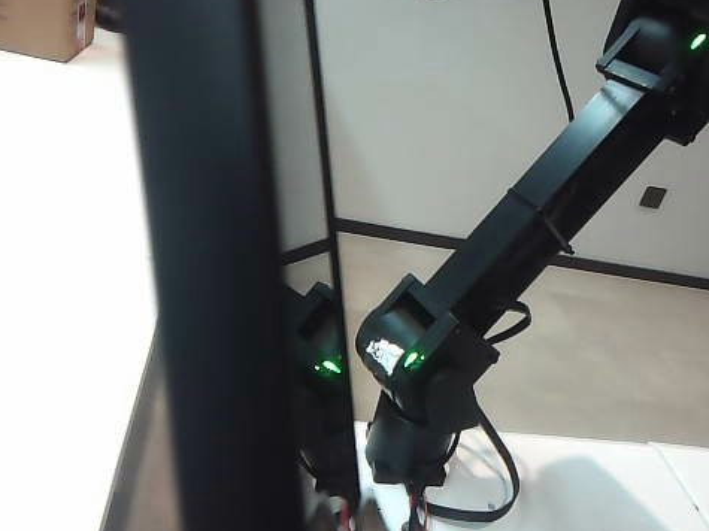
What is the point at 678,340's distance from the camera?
2.300 meters

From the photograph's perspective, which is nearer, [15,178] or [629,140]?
[629,140]

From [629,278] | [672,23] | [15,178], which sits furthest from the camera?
[629,278]

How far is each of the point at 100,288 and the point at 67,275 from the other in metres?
0.032

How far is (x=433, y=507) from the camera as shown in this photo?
0.477m

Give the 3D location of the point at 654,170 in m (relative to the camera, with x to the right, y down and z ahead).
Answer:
(1.087, -0.344, 2.406)

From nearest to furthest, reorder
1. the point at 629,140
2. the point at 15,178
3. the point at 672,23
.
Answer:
the point at 672,23
the point at 629,140
the point at 15,178

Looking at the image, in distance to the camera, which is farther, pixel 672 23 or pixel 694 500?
pixel 694 500

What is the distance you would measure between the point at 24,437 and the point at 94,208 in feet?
1.097

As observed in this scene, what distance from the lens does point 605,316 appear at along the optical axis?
7.613ft

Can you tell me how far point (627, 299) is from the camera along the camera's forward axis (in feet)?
8.203

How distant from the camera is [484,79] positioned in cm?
217.9

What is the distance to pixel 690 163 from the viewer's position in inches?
94.41

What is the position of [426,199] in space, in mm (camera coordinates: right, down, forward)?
(256, -238, 2406)

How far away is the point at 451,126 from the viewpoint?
88.98 inches

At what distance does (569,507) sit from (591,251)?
2.205m

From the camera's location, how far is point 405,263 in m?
2.381

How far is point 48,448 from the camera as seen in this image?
0.454 metres

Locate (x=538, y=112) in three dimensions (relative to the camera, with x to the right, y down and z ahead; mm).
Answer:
(618, -516, 2249)

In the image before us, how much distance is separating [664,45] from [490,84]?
1.891 m

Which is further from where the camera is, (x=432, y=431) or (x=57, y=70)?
(x=57, y=70)

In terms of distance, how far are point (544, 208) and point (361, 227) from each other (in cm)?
204.4

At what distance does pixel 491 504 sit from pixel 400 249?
78.07 inches
